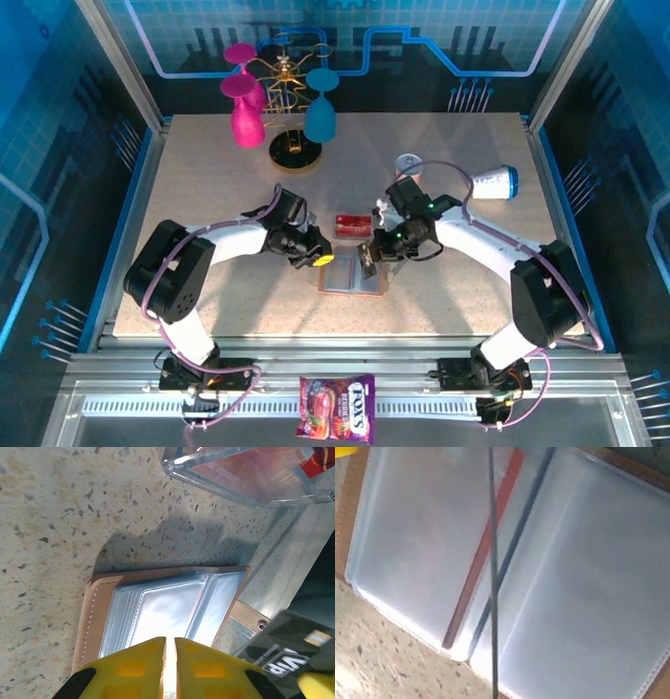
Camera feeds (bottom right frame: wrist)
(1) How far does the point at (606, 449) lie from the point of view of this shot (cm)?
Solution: 14.9 cm
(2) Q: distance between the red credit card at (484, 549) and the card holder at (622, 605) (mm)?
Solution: 51 mm
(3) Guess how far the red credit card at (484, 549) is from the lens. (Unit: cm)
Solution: 16.9 cm
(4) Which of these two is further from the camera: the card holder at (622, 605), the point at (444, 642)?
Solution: The point at (444, 642)
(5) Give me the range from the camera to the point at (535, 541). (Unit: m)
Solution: 0.160 m
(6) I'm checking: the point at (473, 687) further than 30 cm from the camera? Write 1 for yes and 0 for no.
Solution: 0
